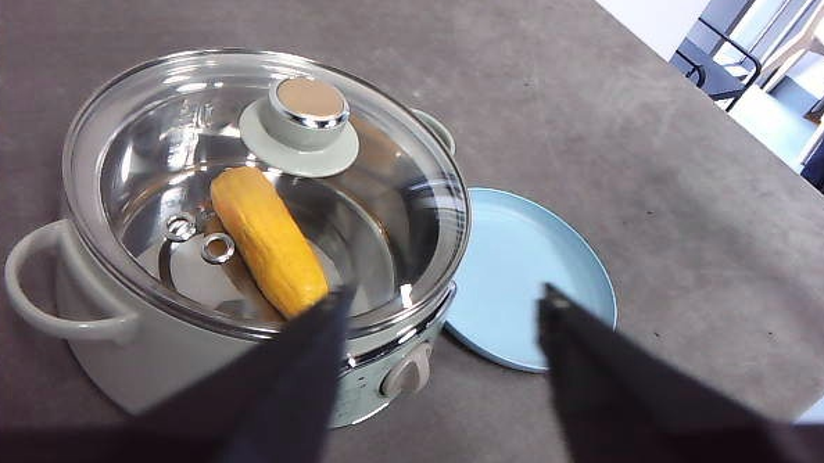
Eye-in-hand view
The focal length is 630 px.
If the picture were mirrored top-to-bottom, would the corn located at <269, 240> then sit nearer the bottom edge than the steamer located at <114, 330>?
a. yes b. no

a

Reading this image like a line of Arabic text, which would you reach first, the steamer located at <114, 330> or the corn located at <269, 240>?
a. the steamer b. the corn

b

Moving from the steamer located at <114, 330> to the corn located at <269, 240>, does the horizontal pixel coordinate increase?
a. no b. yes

b

